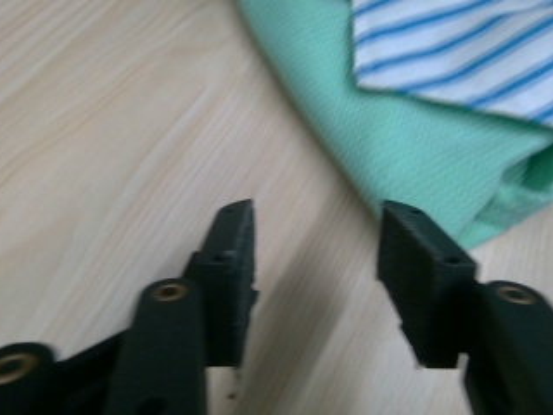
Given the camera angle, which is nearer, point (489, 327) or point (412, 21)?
point (489, 327)

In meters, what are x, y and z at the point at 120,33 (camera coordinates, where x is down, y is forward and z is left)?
(-0.076, 0.164, 0.068)

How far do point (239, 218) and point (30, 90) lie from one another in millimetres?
117

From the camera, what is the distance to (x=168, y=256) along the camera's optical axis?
12.7 centimetres

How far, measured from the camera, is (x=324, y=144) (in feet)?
0.480

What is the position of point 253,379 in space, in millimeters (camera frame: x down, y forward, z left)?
(53, 115, 7)

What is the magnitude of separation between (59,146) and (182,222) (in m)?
0.056

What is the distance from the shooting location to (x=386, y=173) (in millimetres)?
118

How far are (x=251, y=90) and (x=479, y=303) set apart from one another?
0.121 meters

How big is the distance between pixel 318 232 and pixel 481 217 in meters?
0.060

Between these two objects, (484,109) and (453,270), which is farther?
(484,109)

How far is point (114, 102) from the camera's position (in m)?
0.150

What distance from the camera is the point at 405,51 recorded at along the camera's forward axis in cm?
14.5

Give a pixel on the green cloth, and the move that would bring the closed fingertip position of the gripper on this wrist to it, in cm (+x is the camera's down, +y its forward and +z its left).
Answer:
(427, 156), offset (-2.6, 1.8, -4.1)

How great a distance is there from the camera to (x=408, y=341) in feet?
0.266

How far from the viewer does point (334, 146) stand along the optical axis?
13.8 centimetres

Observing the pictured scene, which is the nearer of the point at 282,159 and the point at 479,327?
the point at 479,327

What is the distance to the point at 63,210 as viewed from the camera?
0.131 m
